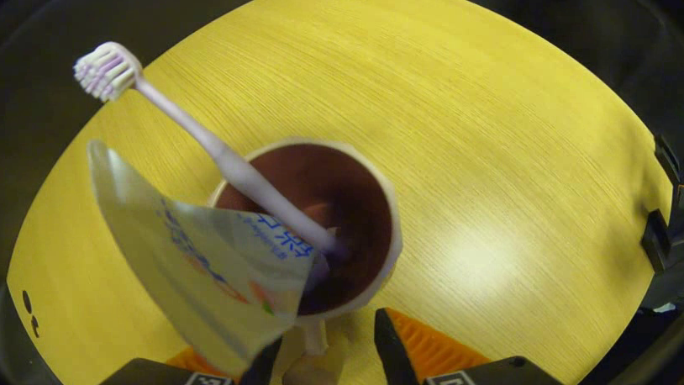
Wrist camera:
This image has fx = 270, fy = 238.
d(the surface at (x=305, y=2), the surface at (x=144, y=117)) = 29.6 cm.
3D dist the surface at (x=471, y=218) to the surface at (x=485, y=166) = 5.4 cm.
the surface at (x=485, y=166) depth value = 20.9 cm.
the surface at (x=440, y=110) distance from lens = 22.9 cm.
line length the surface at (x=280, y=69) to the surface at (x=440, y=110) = 17.3 cm.
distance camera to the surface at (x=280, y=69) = 25.8 cm.
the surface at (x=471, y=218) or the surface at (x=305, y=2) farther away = The surface at (x=305, y=2).
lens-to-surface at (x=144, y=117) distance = 25.5 cm.
